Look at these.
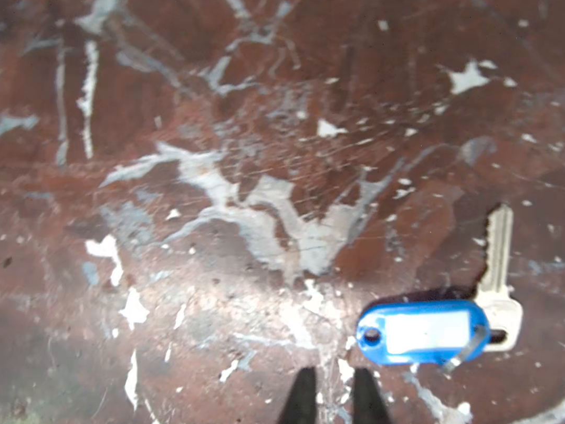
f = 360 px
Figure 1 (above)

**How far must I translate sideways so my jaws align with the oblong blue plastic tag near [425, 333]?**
right 37mm

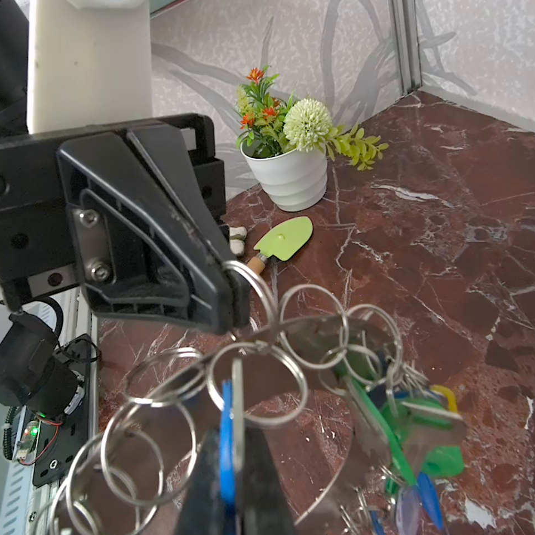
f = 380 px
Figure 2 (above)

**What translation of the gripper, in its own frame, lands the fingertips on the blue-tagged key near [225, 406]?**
right 0mm; up 17mm; back 4mm

